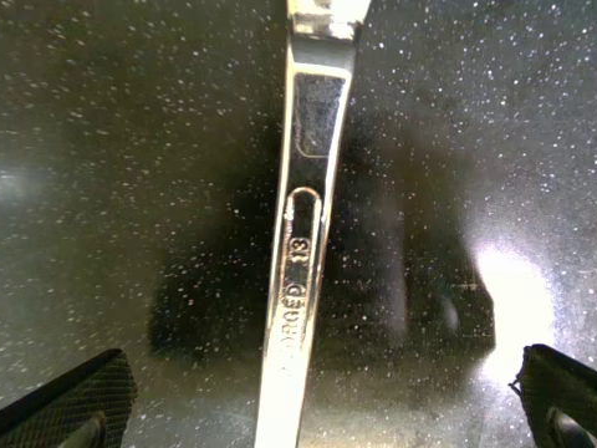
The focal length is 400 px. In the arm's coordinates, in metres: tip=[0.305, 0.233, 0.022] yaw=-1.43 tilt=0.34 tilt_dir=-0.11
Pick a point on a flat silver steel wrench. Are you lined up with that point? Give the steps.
Flat silver steel wrench: pixel (301, 249)
Going straight down, the gripper lands at: (316, 357)
Offset right in the picture: about -0.004 m
Offset up in the picture: about 0.029 m
Picture right, in the arm's axes = (cos(yaw), sin(yaw)) = (cos(-1.43), sin(-1.43)) = (0.140, -0.990)
Picture up, in the arm's axes = (-sin(yaw), cos(yaw)) = (0.990, 0.140)
Move = offset right * picture right + offset up * picture up = -0.004 * (0.140, -0.990) + 0.029 * (0.990, 0.140) = (0.028, 0.008) m
Goal = tip + move = (0.305, 0.233) + (0.028, 0.008) = (0.333, 0.241) m
Distance to move = sqrt(0.028^2 + 0.008^2) = 0.029 m
Lined up (within 0.02 m)? 0.029 >= 0.02, so no
